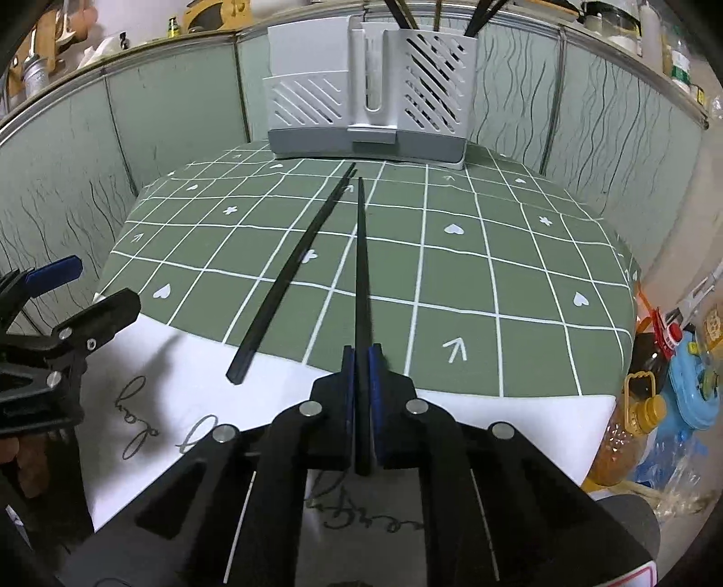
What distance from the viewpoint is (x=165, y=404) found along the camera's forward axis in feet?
0.347

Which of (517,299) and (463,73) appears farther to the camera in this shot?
(463,73)

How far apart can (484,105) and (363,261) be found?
21.91 inches

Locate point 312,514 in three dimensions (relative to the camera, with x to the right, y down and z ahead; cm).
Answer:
(-1.7, 8.4, 7.8)

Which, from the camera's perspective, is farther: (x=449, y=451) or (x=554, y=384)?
(x=554, y=384)

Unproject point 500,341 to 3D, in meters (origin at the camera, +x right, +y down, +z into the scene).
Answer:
(0.076, 0.028, 0.133)

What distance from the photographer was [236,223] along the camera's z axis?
21.2 centimetres

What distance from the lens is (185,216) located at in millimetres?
232

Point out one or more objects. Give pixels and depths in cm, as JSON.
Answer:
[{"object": "held chopstick", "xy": [362, 271], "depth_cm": 16.8}, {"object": "loose chopstick", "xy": [285, 278], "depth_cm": 16.4}, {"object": "rack", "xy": [368, 90], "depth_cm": 24.8}]

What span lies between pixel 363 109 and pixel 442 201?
147mm

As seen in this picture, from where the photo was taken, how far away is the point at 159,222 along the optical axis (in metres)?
0.229

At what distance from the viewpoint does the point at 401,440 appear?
0.228ft

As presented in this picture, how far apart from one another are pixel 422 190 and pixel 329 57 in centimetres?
19.1

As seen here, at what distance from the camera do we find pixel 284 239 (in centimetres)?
19.2

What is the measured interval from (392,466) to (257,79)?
95.8cm

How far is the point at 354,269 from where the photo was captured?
6.68 inches

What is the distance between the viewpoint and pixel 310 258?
6.95 inches

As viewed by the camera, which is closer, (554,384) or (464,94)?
(554,384)
